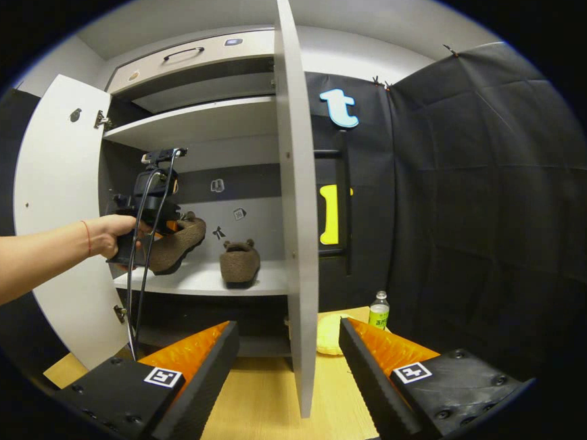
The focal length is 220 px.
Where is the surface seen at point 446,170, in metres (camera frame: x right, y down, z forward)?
(0.631, -0.235, 0.709)

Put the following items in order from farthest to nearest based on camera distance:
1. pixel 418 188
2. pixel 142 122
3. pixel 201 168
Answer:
pixel 418 188, pixel 201 168, pixel 142 122

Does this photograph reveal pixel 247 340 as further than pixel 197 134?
No

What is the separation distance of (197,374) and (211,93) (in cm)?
74.5

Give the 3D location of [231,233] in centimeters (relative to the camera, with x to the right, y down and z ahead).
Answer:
(-20.7, 5.1, 70.4)

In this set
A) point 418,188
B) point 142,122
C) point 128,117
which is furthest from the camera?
point 418,188

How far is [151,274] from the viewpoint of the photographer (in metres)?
0.503

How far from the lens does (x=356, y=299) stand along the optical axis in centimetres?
106.4

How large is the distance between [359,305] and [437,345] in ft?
1.701

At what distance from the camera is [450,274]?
2.285ft

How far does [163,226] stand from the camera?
0.349 m

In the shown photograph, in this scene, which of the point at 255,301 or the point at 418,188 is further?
the point at 418,188

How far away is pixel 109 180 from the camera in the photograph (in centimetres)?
41.8

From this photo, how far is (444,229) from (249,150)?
83.6cm

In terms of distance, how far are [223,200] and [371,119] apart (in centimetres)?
89.7

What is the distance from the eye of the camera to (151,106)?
51.6 cm

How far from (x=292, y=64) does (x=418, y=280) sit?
105.9 centimetres

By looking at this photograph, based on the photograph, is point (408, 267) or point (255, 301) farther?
point (408, 267)

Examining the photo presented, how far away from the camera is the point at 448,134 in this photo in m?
0.656

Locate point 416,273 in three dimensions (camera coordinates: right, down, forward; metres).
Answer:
(0.594, 0.284, 0.895)

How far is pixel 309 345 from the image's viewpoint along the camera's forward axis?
17.4cm

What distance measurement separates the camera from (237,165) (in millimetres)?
685

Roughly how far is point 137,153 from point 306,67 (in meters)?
1.021
